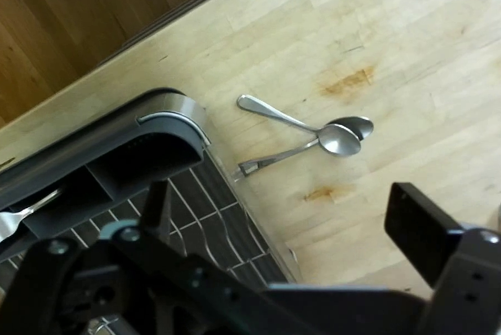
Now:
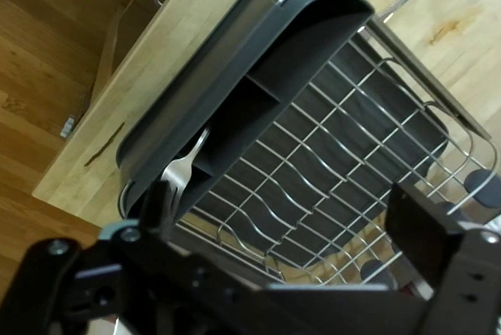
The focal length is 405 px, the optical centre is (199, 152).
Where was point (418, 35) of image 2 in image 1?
[295, 188]
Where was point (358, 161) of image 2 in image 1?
hidden
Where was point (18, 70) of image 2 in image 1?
[8, 64]
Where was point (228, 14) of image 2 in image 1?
[120, 107]
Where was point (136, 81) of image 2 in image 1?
[36, 127]
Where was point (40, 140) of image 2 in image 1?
hidden
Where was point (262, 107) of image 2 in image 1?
[101, 197]
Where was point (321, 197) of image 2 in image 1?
hidden
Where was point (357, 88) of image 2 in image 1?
[218, 212]
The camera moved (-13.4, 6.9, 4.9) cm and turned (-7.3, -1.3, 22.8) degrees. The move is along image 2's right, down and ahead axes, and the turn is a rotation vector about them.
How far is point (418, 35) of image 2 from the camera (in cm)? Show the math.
In image 1: (295, 188)
Lens distortion: small
Corrected for the turn = (295, 188) rotated by (7.3, 1.3, -22.8) degrees = (301, 96)
Disparity in x = 301 - 418 = -117 px
Pixels from centre = 301 - 199 = 102 px
Depth = (focal length * move right - pixels from centre * move ahead) / disparity = (405 * (-13.4) - 102 * 4.9) / (-117) = (-5427 - 499.8) / (-117) = -5926.8 / (-117) = 50.7 cm
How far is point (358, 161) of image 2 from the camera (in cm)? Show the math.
In image 1: hidden, so can't triangulate
Depth: about 52.9 cm
